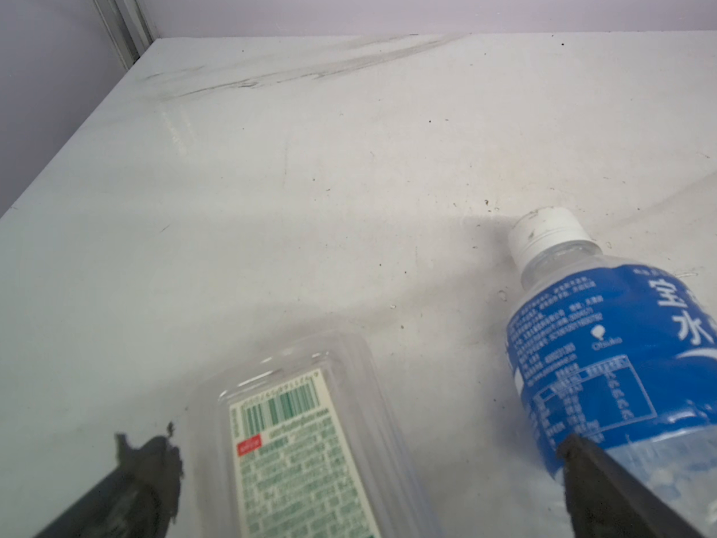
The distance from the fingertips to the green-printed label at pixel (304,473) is 1.7 centimetres.
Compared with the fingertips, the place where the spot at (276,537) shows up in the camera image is lower.
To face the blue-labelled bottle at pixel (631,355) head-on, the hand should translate 7.0 centimetres to the right and 1.4 centimetres up.
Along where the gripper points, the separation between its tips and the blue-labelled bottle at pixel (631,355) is 1.8 centimetres.
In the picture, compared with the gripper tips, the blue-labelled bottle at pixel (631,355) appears higher.
